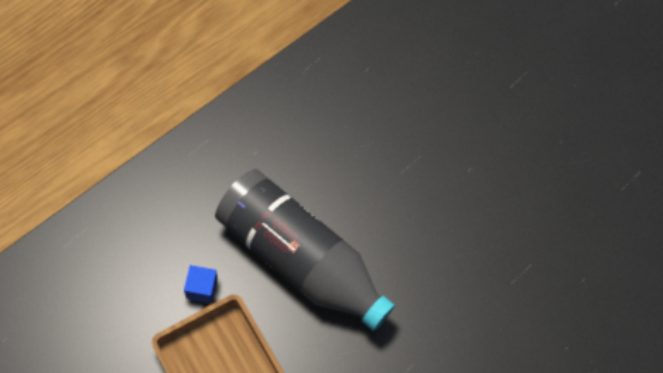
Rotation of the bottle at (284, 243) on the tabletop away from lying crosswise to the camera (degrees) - 41 deg
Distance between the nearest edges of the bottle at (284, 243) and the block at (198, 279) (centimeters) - 3.6 centimetres
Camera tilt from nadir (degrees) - 25 deg
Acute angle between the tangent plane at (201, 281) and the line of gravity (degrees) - 90 deg
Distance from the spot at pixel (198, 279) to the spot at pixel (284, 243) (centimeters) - 8.9 centimetres
